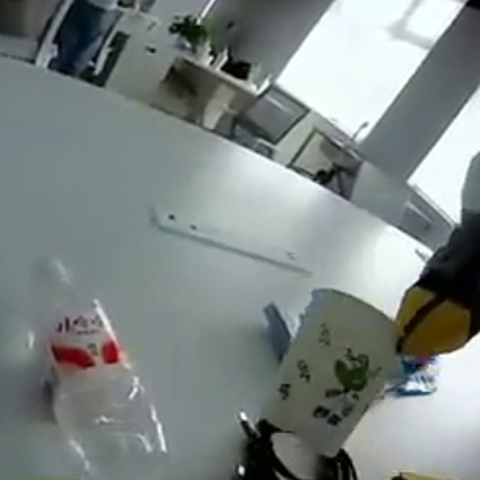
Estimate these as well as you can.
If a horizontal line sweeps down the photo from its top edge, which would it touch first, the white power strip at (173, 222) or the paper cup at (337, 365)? the white power strip
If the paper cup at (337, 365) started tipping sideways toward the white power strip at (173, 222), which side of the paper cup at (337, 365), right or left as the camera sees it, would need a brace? left
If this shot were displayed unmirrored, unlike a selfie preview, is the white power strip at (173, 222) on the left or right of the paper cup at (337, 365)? left
